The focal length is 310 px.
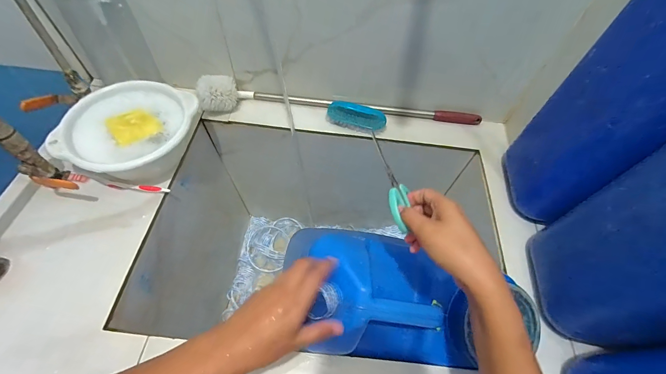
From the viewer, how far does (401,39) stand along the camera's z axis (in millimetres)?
545

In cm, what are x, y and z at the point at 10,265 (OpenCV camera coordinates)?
(-48.4, 11.7, 46.2)

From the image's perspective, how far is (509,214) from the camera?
0.568m

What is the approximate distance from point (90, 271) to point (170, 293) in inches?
5.83

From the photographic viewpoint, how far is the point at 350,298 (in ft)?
1.233

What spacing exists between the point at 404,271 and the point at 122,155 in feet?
1.592

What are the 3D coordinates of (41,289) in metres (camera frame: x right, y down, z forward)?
(-0.430, 0.152, 0.454)

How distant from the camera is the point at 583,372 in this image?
1.276 feet

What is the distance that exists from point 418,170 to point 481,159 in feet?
0.426

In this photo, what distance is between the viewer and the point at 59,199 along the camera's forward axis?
52.9cm

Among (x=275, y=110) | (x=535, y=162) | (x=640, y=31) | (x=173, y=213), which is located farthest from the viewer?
(x=275, y=110)

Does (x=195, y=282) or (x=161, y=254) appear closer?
(x=161, y=254)

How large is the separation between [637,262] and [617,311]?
0.074m

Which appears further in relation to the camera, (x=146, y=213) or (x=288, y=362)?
(x=146, y=213)

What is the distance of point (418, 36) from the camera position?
1.777ft

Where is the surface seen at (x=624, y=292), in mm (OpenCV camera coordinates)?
(328, 119, 346)

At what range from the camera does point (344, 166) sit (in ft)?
2.659

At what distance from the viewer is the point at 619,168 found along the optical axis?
364 millimetres

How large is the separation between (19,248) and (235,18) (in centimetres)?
51.6

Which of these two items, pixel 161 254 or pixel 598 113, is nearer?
pixel 598 113

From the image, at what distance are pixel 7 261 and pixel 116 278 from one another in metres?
0.166

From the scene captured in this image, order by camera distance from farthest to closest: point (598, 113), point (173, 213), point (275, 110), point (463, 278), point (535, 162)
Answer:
point (275, 110)
point (173, 213)
point (535, 162)
point (598, 113)
point (463, 278)

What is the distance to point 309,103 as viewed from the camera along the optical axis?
2.211 ft
